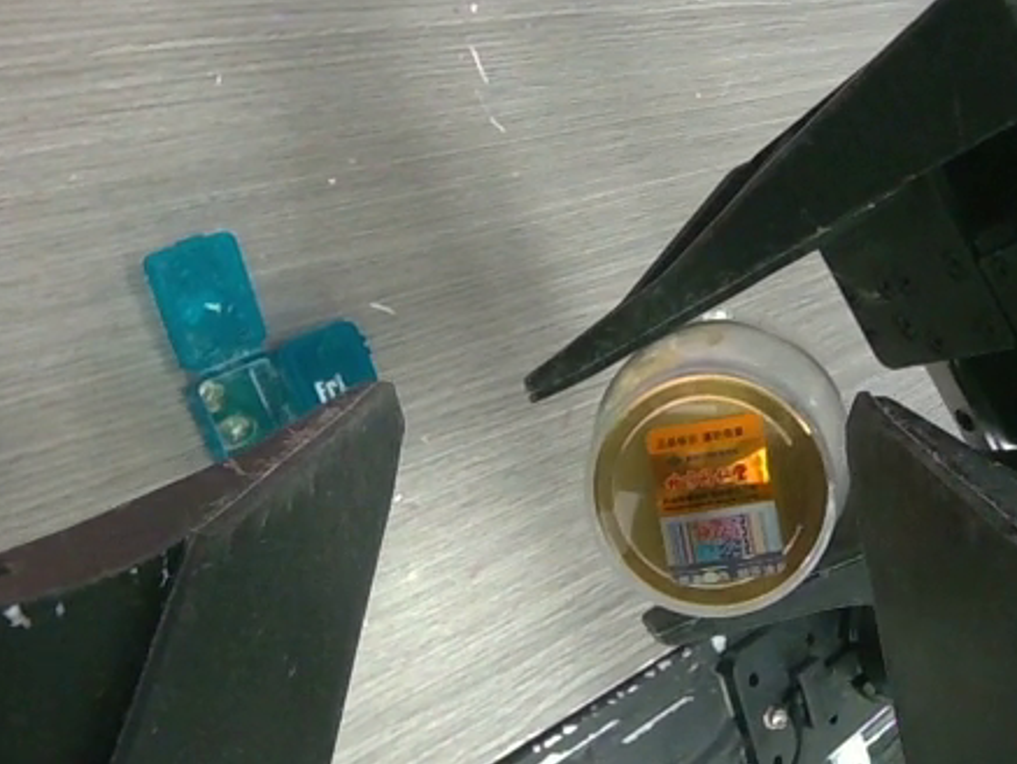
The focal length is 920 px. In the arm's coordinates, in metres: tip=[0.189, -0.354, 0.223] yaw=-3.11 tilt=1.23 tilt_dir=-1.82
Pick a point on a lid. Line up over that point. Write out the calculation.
Lid: pixel (196, 278)
Going straight down, the gripper lands at: (620, 410)
Offset right in the picture ≈ -0.030 m
Offset up in the picture ≈ 0.055 m
Picture right, in the arm's axes = (cos(yaw), sin(yaw)) = (cos(-3.11), sin(-3.11)) = (-1.000, -0.032)
Picture up, in the arm's axes = (-sin(yaw), cos(yaw)) = (0.032, -1.000)
Move = offset right * picture right + offset up * picture up = -0.030 * (-1.000, -0.032) + 0.055 * (0.032, -1.000) = (0.032, -0.054) m
Target = tip + move = (0.189, -0.354) + (0.032, -0.054) = (0.221, -0.408) m
Length of the move = sqrt(0.032^2 + (-0.054)^2) = 0.063 m
Lined up to begin with (within 0.02 m)? 0.063 >= 0.02, so no
